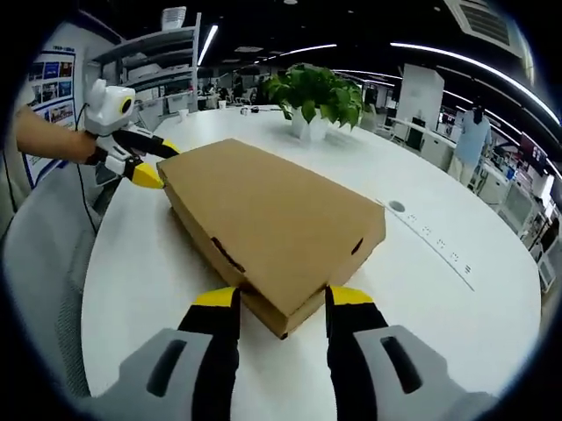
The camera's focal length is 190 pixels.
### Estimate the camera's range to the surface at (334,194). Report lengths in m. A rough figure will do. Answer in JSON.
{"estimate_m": 0.18}

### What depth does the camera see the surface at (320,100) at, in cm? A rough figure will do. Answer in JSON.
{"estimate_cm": 52}

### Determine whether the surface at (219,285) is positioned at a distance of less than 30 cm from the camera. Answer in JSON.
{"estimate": true}

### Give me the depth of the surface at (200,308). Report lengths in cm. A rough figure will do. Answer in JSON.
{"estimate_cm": 8}

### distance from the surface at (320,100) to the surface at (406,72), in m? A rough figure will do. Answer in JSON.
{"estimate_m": 5.75}

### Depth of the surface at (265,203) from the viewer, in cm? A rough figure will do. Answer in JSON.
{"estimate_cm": 16}

